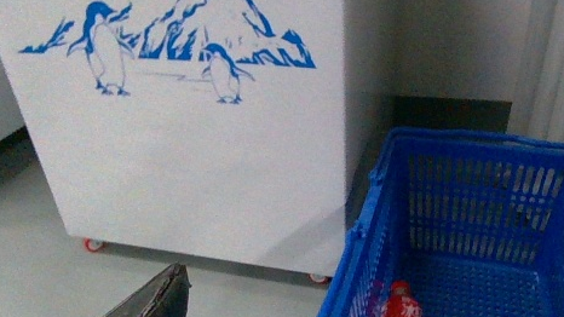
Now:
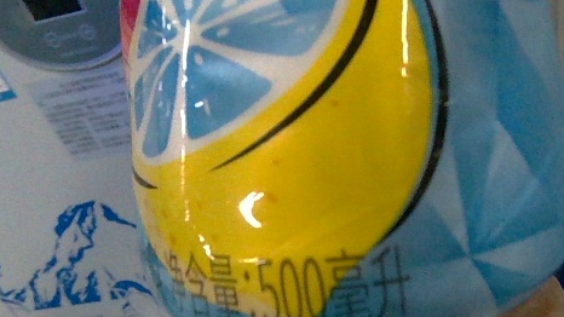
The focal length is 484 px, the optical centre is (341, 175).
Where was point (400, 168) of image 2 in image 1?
out of view
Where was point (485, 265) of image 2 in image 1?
out of view
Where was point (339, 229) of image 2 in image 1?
out of view
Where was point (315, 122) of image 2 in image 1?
out of view
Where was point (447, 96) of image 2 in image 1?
out of view
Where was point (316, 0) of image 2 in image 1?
out of view
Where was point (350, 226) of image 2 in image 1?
out of view
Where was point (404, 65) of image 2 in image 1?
out of view
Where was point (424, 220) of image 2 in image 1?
out of view
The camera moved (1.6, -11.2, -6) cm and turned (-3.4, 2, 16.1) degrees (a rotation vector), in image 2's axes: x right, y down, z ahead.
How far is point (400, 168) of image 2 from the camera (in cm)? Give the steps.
Match in image 1: out of view, so can't triangulate
Estimated depth ~ 6.7 cm
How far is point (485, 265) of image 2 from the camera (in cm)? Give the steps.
Match in image 1: out of view, so can't triangulate
Estimated depth ~ 7.2 cm
